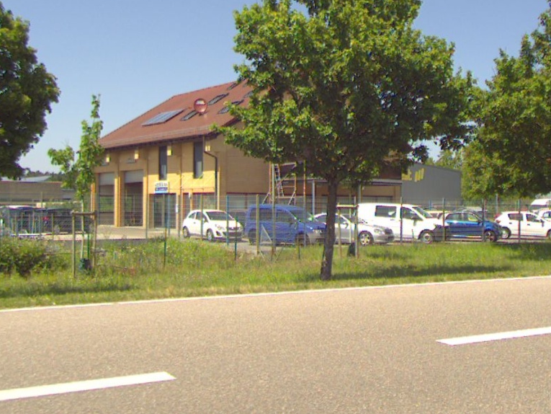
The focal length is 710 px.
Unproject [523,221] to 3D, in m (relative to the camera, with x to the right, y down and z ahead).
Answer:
(13.81, 0.75, 39.74)

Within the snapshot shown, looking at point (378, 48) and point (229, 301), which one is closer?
point (229, 301)

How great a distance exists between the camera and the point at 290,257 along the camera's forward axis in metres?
23.9

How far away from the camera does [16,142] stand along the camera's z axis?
12776mm

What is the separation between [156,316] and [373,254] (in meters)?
16.6

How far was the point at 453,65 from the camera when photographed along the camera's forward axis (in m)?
16.7

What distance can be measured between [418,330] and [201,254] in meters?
17.9

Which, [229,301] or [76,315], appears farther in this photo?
[229,301]

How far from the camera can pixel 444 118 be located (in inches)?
631

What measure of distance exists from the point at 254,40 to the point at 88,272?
7.58 m

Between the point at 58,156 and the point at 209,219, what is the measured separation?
14643 mm

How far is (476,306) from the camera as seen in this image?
364 inches

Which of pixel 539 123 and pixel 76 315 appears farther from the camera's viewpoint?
pixel 539 123

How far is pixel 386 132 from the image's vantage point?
16259 mm

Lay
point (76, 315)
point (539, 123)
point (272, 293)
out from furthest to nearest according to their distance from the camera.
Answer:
point (539, 123), point (272, 293), point (76, 315)

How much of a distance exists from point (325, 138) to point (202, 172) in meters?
29.4

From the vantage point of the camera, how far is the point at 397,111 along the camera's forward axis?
54.2 ft

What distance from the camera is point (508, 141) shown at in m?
22.5

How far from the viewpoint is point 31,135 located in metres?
12.5

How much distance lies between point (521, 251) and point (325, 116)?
1024 centimetres

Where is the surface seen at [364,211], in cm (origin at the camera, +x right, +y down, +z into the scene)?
(449, 21, 3615)

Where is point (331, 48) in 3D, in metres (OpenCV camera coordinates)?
(1.27, -3.44, 15.98)

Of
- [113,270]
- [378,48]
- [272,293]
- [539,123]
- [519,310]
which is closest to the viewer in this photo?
[519,310]
